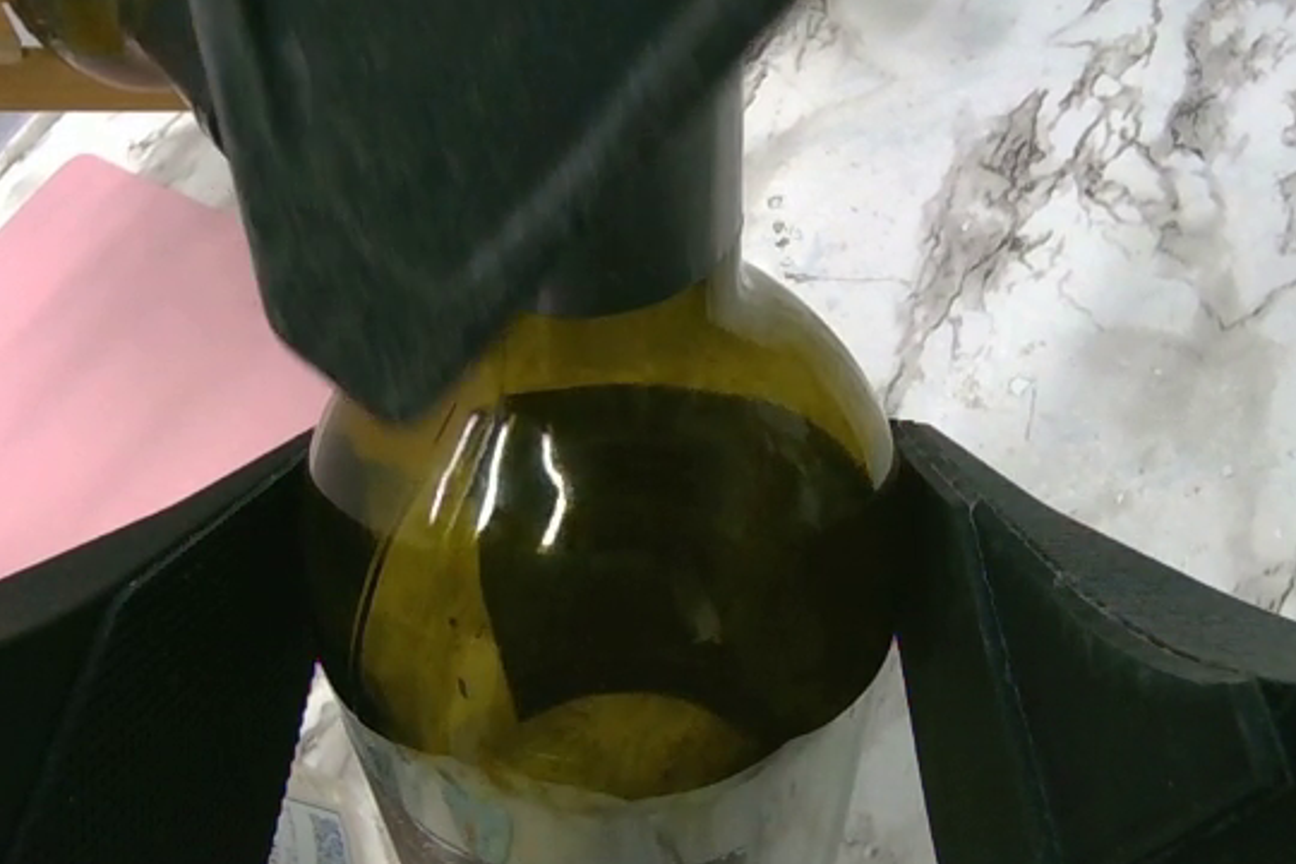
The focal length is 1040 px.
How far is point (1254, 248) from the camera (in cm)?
30.8
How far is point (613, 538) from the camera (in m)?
0.10
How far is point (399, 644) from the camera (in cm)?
10.2
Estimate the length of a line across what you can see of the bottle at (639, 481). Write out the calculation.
Actual size ≈ 6.3 cm
Edges: (315, 481), (886, 481)
Size in the image = 886 - 315 = 571 px
